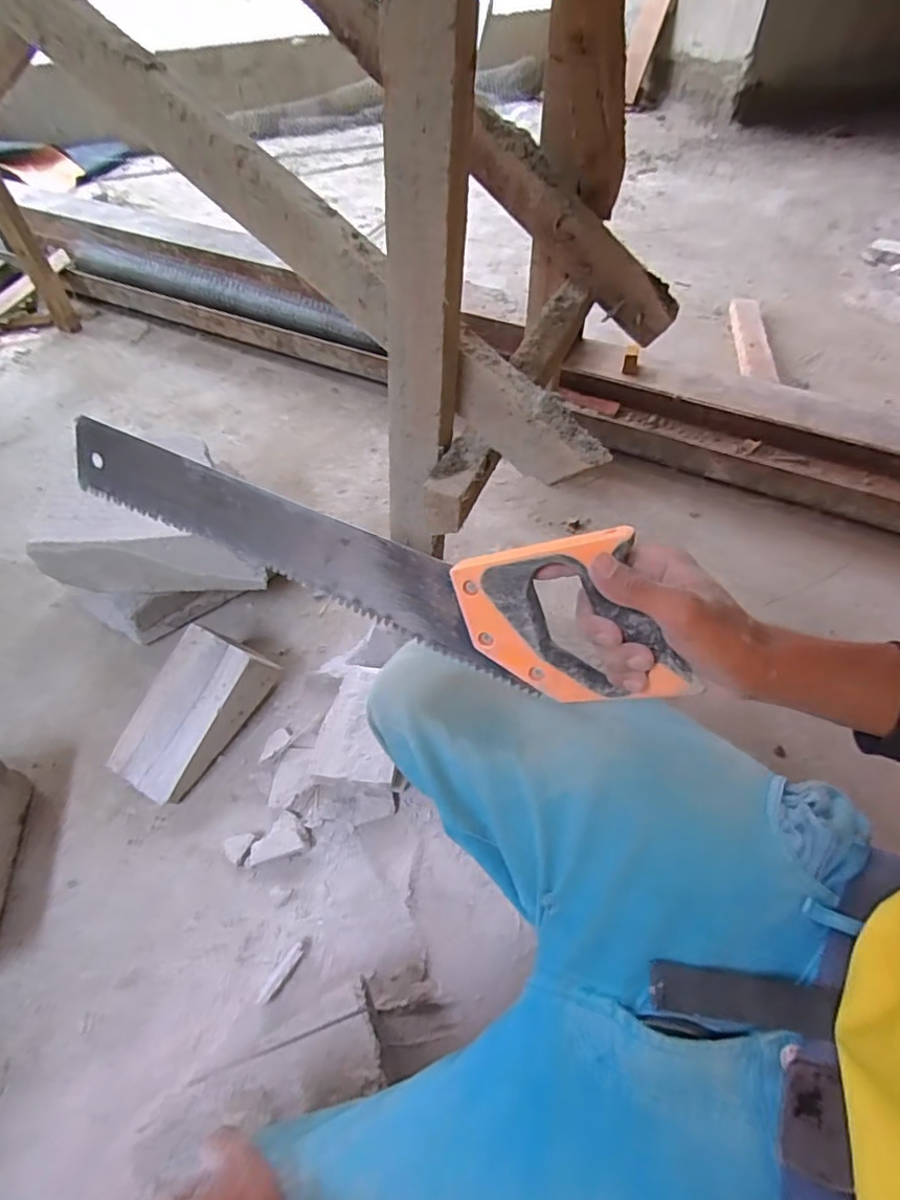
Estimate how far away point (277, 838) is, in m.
0.686
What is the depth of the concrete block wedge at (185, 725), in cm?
76.8
